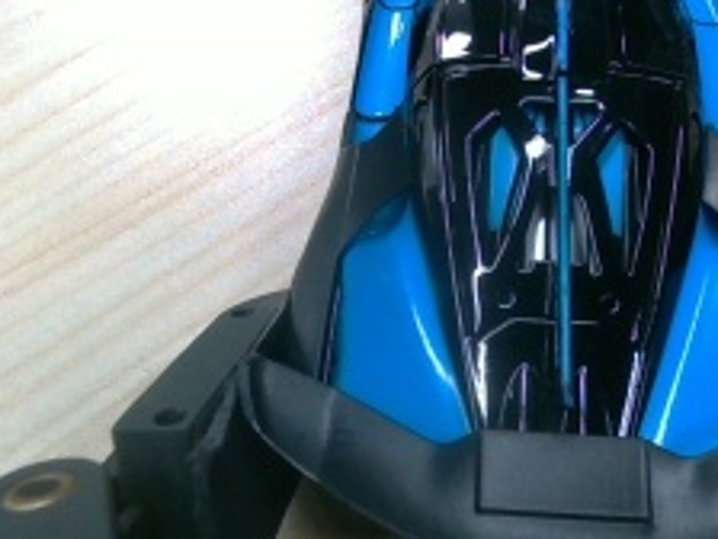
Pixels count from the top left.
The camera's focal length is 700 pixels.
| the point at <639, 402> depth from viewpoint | 6.7 centimetres |
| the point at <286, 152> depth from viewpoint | 13.8 centimetres |
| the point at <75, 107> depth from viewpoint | 15.1 centimetres |
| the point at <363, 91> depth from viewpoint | 10.1 centimetres |
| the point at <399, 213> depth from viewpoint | 8.4 centimetres |
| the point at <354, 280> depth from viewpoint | 8.0 centimetres |
